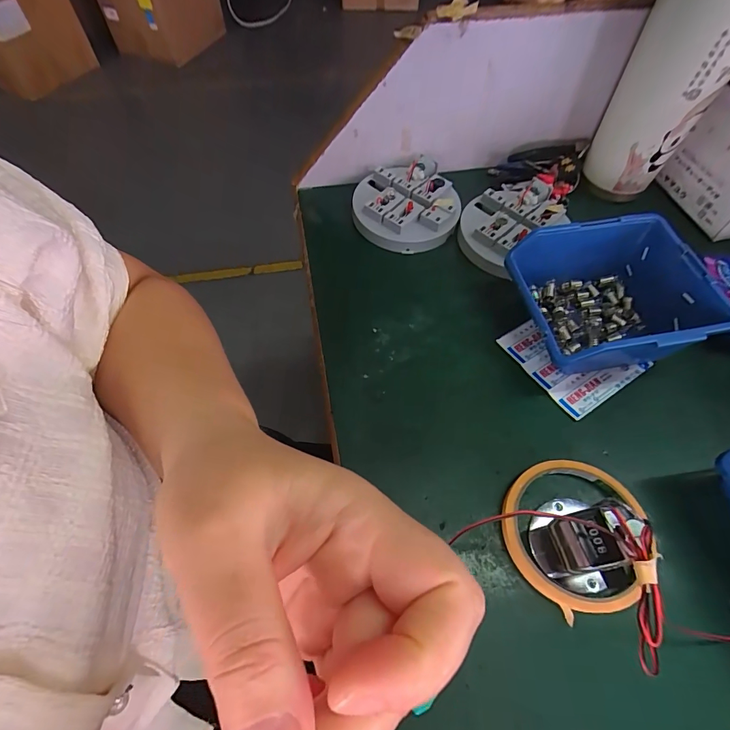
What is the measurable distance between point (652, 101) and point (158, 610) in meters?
0.543

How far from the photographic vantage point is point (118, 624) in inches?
7.81

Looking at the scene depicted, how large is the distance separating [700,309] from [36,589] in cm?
42.3

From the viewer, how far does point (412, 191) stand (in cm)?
39.8

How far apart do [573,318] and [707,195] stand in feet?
0.680

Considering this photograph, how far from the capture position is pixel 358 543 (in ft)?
0.373

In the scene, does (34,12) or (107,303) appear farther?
(34,12)

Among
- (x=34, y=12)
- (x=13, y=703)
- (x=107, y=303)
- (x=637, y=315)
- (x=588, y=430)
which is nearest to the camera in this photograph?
(x=13, y=703)

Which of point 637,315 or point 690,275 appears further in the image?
point 637,315

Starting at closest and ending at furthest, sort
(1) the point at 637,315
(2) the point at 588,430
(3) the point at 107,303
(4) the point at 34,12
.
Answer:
(3) the point at 107,303 → (2) the point at 588,430 → (1) the point at 637,315 → (4) the point at 34,12

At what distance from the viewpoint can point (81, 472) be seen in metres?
0.185

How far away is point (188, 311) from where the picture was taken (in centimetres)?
27.0

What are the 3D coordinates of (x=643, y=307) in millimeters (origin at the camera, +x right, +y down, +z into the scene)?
(227, -46, 335)

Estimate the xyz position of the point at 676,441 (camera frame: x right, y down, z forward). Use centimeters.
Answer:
(22.4, 5.6, 29.4)

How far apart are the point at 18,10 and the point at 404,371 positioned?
2409 mm

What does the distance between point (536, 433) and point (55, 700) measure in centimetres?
29.8

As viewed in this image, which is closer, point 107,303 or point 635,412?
point 107,303

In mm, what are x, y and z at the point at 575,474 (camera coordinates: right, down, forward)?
(144, 75, 277)

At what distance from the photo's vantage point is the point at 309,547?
118 mm

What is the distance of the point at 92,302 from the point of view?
0.746ft

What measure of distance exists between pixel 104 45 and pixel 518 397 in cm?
246.4

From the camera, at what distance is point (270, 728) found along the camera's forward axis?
87 mm

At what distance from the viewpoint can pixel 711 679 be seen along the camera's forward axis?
21.9 cm
